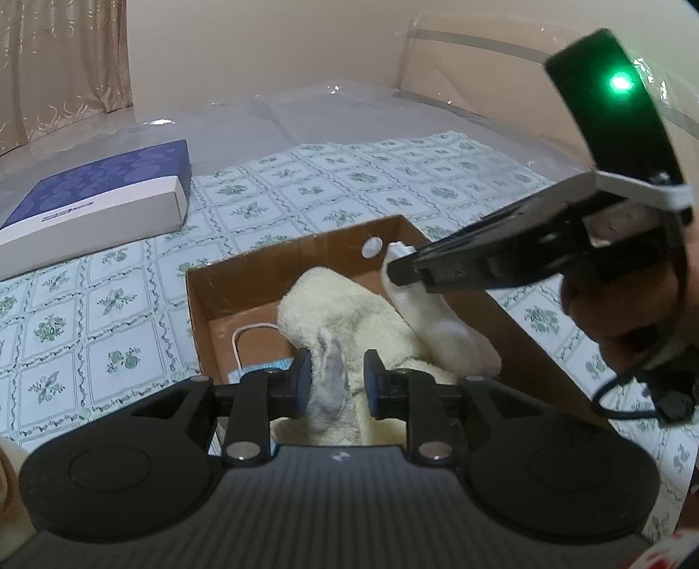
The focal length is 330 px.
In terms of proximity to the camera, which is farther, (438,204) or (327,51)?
(327,51)

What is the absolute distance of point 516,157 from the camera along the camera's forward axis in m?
0.768

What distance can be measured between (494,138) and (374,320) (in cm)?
94.0

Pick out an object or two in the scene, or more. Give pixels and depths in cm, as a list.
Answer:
- patterned bed cover (85, 332): 26.0 cm

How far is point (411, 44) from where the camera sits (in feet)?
4.202

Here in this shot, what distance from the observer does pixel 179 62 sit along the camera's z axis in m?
0.863

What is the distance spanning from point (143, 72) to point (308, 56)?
2.185 feet

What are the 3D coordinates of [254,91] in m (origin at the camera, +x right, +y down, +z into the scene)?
(-0.369, -0.757, 1.094)

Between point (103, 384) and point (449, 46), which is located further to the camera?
point (449, 46)

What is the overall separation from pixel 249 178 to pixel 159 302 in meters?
0.296

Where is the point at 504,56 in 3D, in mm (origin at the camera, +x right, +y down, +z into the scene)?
(609, -873, 939)

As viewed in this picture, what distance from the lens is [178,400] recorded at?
3.10 inches

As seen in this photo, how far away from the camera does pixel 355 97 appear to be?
1114 mm

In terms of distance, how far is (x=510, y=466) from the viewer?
51 mm

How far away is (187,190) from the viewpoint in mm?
461

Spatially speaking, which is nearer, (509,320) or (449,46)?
(509,320)

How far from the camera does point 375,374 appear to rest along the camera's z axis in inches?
4.09

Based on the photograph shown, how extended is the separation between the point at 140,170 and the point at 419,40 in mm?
1450
